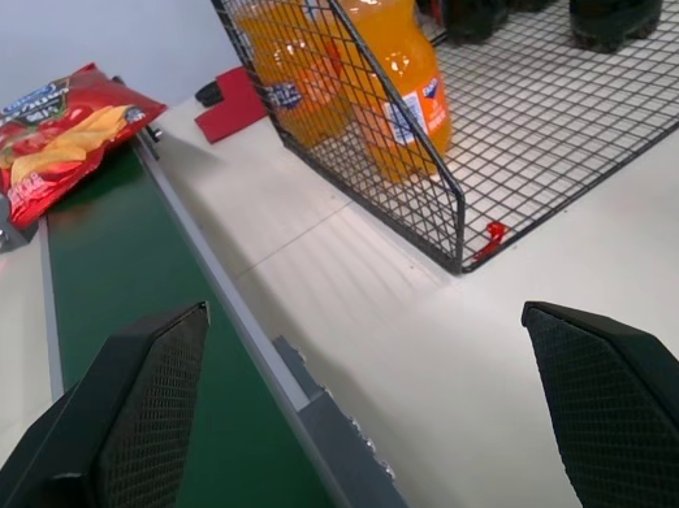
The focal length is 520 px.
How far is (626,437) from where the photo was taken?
7.2cm

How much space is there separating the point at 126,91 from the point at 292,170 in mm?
178

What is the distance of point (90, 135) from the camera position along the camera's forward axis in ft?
1.374

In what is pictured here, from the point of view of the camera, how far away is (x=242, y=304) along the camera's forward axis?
22.7cm

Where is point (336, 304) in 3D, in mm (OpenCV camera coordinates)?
(-2, 30, 305)

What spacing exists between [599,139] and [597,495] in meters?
0.294

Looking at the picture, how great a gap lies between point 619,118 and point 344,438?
284 millimetres

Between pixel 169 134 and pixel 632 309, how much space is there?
1.667 ft

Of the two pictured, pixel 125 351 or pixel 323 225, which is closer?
pixel 125 351

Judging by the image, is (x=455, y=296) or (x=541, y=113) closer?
(x=455, y=296)

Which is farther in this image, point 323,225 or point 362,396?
point 323,225

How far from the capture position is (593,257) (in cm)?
26.3

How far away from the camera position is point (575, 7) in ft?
1.257

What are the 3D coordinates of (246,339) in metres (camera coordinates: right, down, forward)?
(-0.037, 0.034, 0.203)

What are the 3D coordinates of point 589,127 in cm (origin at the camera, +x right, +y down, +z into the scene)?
(15.9, -8.0, 33.6)

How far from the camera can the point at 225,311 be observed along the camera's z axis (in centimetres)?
22.2

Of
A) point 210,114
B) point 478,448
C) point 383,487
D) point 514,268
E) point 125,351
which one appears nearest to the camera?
point 125,351

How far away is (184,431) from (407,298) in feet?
0.702

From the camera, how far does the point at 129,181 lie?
37.4 centimetres

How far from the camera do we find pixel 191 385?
0.090 metres

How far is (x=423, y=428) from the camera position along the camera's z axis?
9.01 inches

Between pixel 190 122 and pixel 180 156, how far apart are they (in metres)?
0.071

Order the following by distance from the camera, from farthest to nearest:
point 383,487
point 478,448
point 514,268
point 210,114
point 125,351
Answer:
point 210,114 > point 514,268 > point 478,448 > point 383,487 > point 125,351
